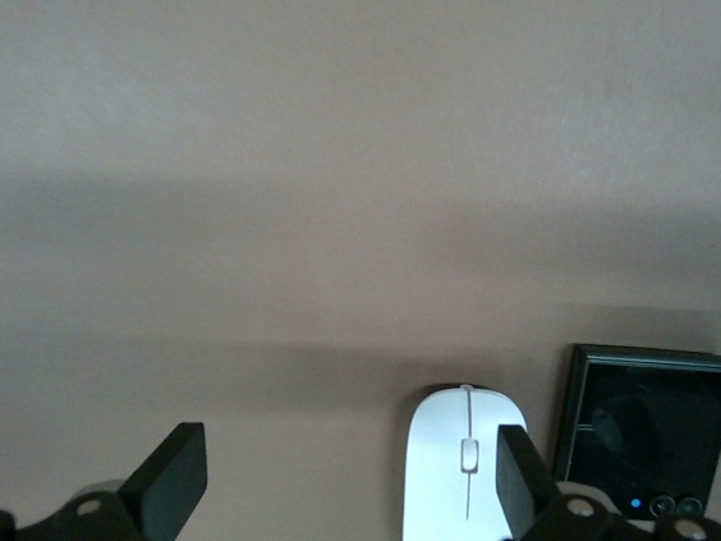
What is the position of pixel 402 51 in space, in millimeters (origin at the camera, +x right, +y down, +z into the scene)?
(18, -93, 209)

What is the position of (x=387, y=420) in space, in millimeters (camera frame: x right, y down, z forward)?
(14, 73, 242)

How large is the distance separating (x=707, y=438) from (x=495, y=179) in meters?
0.158

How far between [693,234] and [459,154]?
11.5 cm

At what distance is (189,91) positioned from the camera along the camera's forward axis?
215 millimetres

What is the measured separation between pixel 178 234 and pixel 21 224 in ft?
0.234

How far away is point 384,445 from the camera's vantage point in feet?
0.804

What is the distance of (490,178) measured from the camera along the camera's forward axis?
21.8cm

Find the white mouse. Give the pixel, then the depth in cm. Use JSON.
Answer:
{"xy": [454, 484], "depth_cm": 22.2}

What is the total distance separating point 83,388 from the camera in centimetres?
24.3

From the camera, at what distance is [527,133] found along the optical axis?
213 millimetres

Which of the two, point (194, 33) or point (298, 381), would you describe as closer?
point (194, 33)

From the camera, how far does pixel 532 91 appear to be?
210 mm

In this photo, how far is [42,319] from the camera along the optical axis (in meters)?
0.237

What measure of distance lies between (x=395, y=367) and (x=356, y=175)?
0.092 meters

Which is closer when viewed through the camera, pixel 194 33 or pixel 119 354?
pixel 194 33

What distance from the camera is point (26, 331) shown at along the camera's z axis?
9.40 inches

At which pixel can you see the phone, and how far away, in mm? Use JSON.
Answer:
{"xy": [647, 431], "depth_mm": 225}

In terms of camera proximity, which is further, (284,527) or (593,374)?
(284,527)
